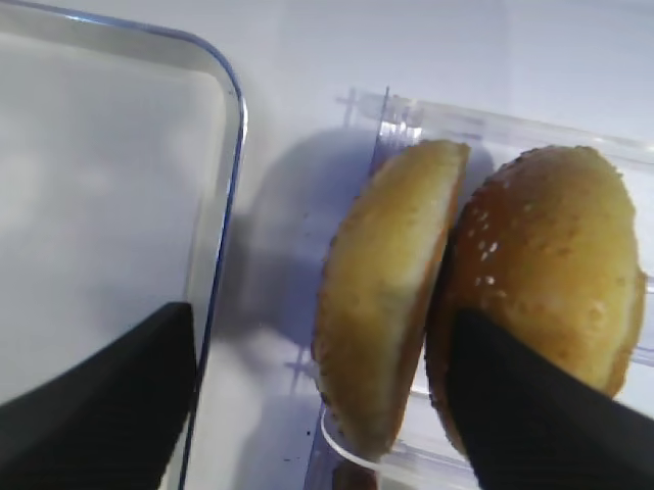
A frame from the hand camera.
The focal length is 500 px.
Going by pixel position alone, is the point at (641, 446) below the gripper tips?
yes
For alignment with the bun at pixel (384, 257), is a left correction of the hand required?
no
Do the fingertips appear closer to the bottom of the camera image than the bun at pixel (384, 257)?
yes
